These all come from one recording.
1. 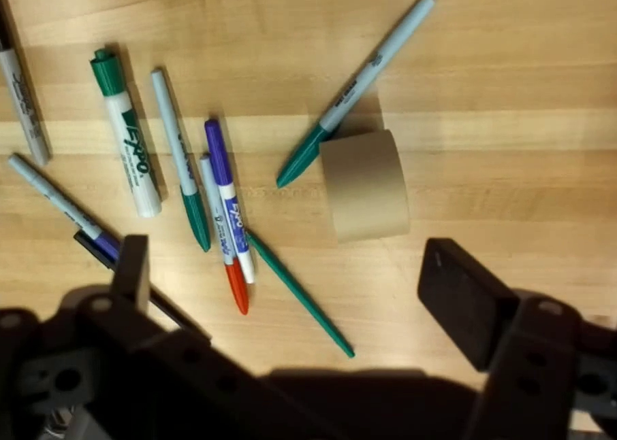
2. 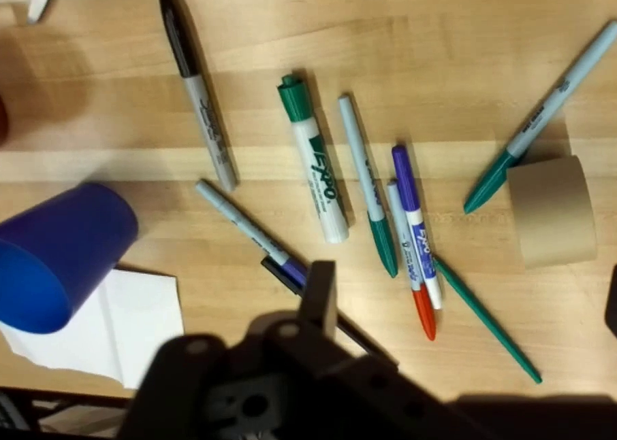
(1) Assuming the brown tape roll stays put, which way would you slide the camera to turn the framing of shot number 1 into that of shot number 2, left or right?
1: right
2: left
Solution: 2: left
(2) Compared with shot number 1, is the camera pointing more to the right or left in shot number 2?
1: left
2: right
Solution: 1: left
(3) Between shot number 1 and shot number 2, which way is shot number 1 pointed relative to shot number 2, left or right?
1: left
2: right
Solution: 2: right
